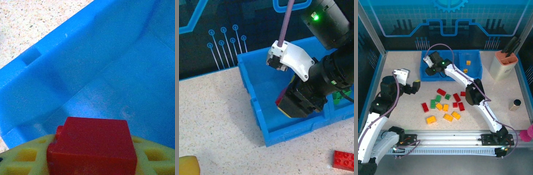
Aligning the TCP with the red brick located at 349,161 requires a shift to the right.
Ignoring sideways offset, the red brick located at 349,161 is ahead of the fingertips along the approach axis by 7.5 inches.
